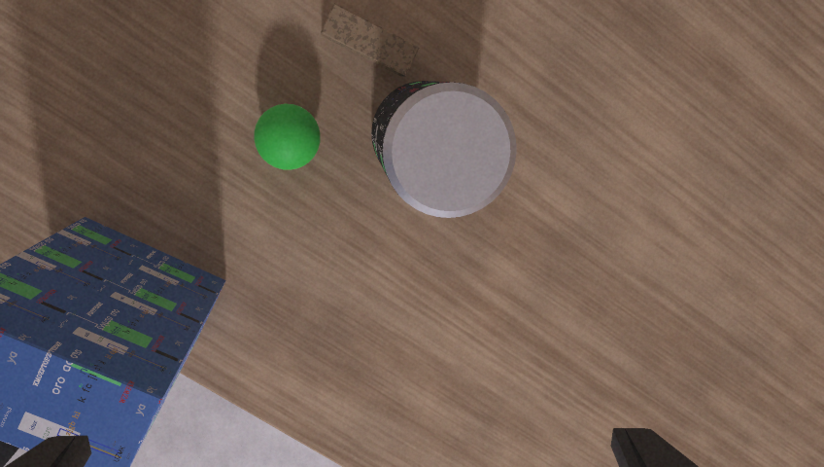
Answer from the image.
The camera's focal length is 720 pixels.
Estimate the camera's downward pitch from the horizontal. 76 deg
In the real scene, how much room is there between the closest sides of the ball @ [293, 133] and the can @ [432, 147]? 3.2 centimeters
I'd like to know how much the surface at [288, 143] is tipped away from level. 8 deg
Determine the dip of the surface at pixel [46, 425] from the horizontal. 0 deg
